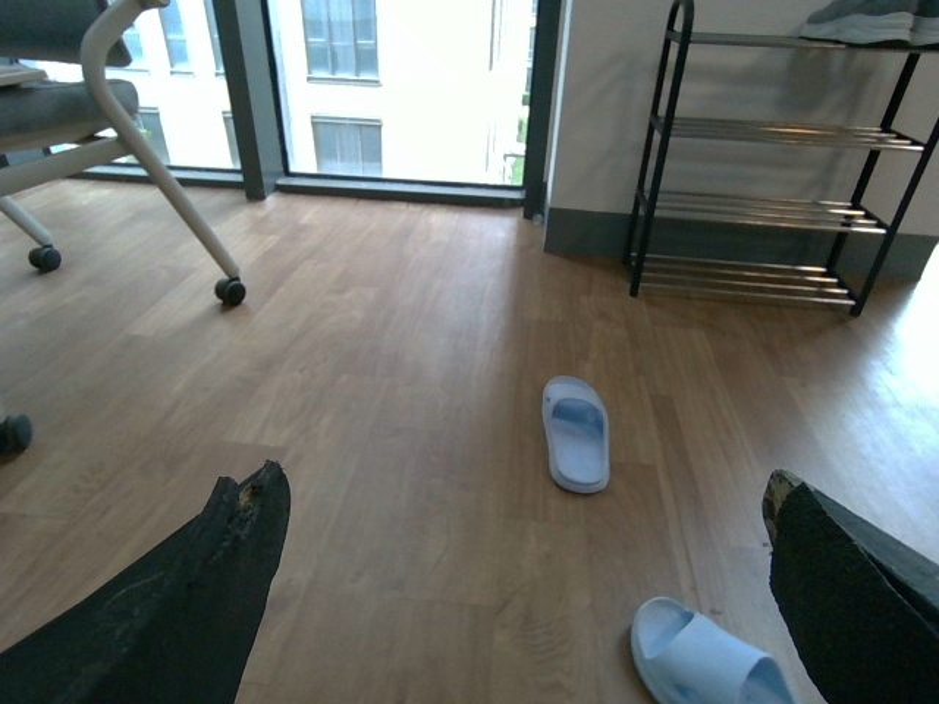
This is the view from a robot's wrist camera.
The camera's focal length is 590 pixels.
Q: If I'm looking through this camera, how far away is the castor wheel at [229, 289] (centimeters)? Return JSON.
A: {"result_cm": 121.2}
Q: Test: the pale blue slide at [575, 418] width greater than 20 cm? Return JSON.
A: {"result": false}
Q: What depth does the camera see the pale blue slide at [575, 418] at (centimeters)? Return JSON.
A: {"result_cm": 88.4}
